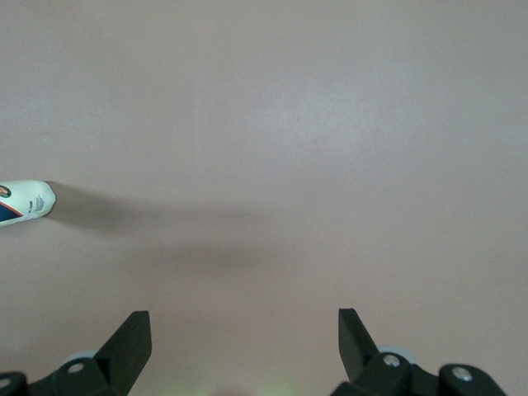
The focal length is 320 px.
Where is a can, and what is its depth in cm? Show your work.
Pixel: (24, 202)
Edge pixels: (26, 180), (28, 219)
Size in pixels = sqrt((28 - 26)**2 + (219 - 180)**2) = 39 px
Real size ~ 7.1 cm
Distance from the camera = focal length * real size / size in pixels = 320 * 7.1 / 39 = 58.3 cm
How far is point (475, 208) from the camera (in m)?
0.606
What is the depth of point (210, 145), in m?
0.599
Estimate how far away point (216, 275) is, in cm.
63.0
